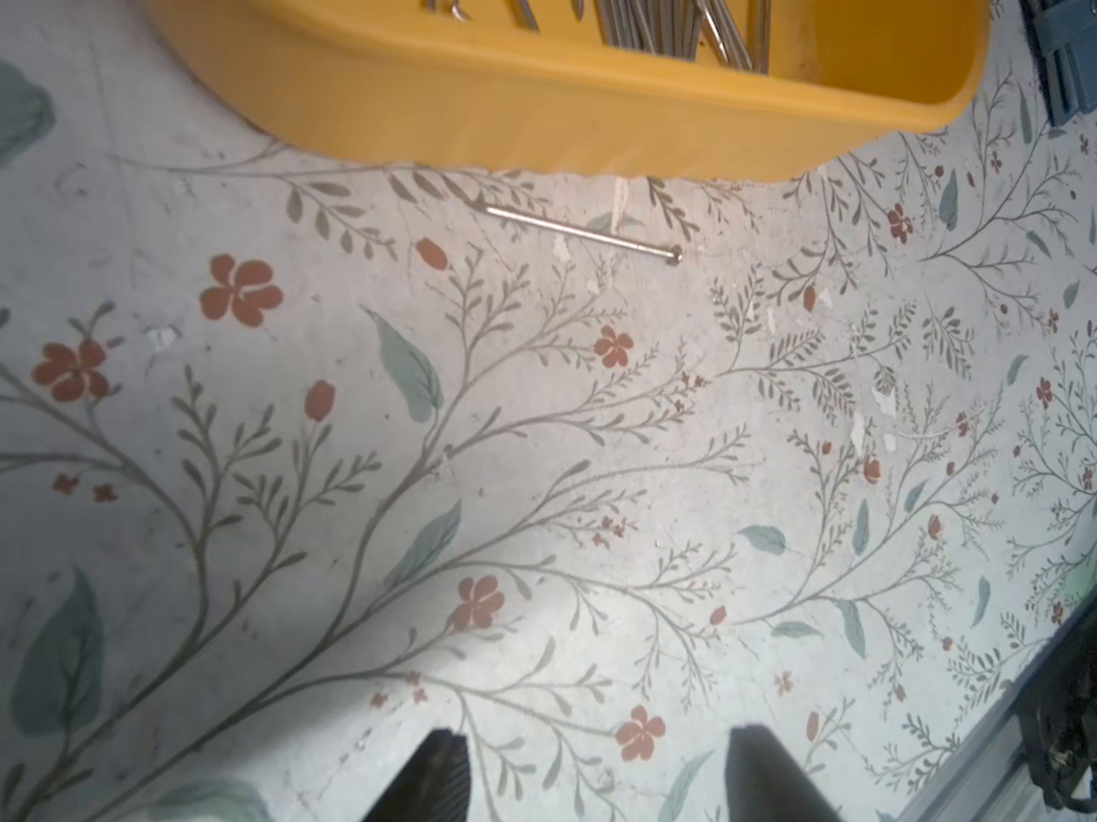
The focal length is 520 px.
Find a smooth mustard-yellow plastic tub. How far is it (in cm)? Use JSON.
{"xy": [374, 81], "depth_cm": 9.4}
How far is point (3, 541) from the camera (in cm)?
10.4
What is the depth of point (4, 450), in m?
0.104
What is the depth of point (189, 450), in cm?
11.8
